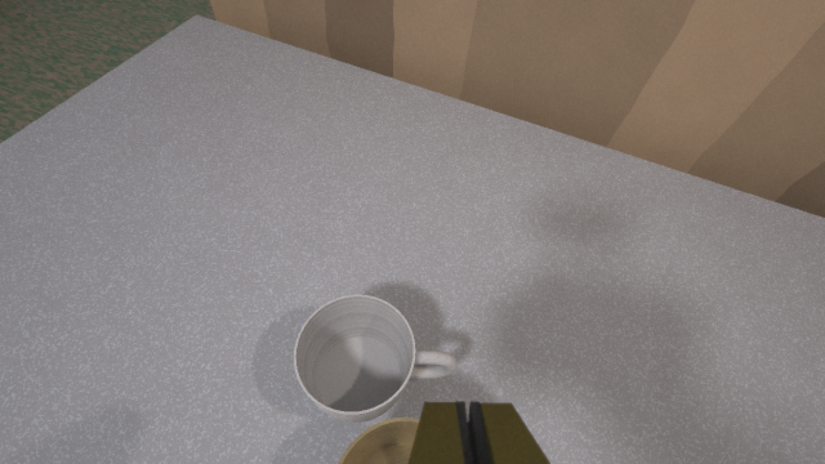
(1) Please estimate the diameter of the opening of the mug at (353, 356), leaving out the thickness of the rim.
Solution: 8.2 cm
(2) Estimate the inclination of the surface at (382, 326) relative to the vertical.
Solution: 7 deg
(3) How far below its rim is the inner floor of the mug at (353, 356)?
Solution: 7.0 cm
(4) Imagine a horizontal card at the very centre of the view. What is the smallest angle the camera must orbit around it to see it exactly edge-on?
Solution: 55 deg
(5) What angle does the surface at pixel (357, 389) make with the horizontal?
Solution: 0 deg
